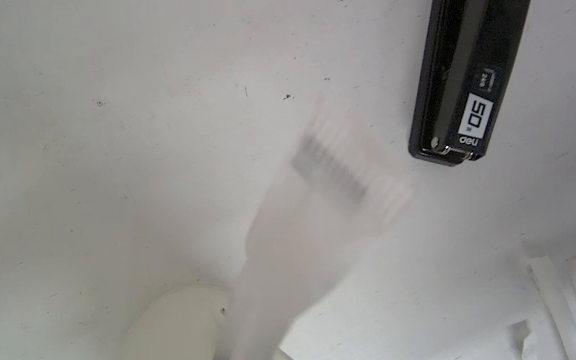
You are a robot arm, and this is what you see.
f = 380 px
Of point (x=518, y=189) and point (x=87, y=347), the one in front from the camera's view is point (x=87, y=347).
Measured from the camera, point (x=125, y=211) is 8.4 inches away.
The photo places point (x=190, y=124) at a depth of 8.7 inches.
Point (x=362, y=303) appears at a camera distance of 9.3 inches.
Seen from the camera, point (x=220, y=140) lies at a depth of 8.8 inches.
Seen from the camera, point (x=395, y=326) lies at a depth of 9.4 inches.
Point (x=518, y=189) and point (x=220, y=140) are 7.4 inches apart.
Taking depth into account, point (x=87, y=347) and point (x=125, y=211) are 2.9 inches apart.
